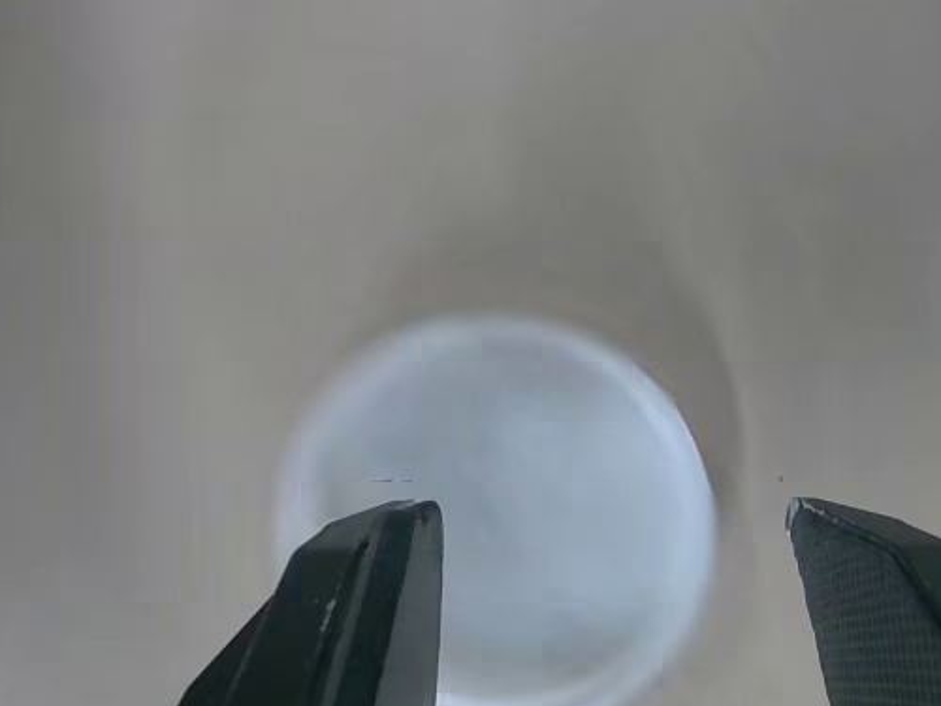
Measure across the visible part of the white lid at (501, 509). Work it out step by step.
Real size ≈ 7.3 cm
Edge pixels: (356, 361), (659, 671)
Size in the image = √((659 - 356)² + (671 - 361)²) = 433 px
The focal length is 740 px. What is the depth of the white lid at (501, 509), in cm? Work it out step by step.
Depth = focal length · real size / size in the image = 740 · 7.3 / 433 = 12.5 cm
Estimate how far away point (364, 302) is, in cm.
12.6
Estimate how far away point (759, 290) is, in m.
0.128
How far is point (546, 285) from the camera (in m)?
0.127
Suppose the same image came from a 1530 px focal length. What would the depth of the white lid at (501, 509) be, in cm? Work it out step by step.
Depth = focal length · real size / size in the image = 1530 · 7.3 / 433 = 25.8 cm
